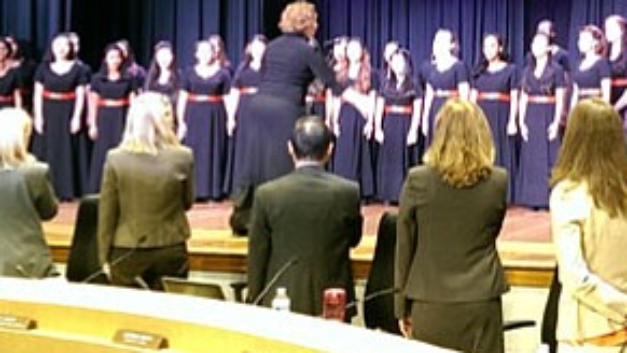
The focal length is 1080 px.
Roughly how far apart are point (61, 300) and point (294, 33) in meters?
3.62

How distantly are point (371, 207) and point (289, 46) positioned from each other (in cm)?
384

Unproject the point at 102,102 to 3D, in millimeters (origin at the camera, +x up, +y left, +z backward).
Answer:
(664, 1845, -9772)

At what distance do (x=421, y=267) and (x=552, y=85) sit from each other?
528cm

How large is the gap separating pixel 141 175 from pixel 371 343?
8.62 ft

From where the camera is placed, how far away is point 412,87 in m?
9.67

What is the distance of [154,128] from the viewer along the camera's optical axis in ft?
15.4

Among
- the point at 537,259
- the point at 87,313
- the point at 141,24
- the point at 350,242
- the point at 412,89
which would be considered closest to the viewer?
the point at 87,313

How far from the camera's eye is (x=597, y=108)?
290 cm

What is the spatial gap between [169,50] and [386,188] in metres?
2.30

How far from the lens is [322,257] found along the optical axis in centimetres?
404

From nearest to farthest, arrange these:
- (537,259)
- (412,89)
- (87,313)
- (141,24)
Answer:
(87,313) → (537,259) → (412,89) → (141,24)

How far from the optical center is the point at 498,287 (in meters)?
3.61

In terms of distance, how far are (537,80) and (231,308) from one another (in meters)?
6.53

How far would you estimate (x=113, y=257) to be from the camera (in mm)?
4753

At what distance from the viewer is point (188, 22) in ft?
38.9

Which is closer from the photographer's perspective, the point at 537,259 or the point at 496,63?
the point at 537,259

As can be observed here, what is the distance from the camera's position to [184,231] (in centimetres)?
483

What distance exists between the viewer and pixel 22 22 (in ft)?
34.9

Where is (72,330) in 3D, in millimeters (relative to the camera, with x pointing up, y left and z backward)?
(-343, 535, -2523)

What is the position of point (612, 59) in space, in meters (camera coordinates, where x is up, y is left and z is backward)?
(0.95, -2.43, -8.53)

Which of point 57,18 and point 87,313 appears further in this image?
point 57,18
